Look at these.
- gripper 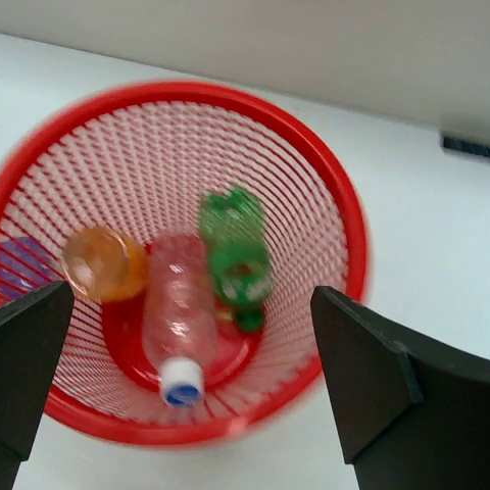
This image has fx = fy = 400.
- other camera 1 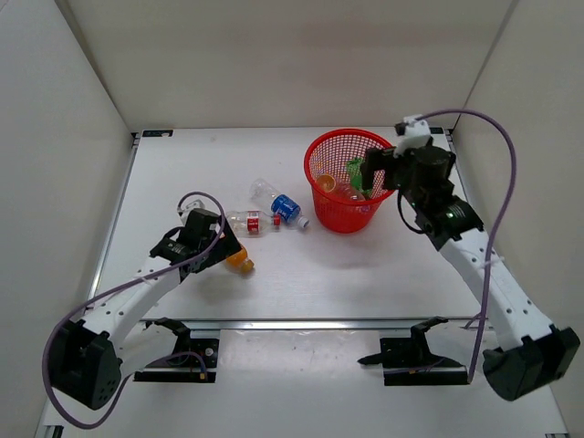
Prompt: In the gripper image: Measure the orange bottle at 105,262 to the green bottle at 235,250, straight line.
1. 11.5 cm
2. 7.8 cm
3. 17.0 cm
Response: 1

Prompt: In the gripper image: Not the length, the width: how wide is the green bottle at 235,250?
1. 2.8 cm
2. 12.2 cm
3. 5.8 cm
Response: 3

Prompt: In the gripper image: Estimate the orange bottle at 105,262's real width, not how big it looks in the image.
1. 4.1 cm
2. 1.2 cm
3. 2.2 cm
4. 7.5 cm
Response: 4

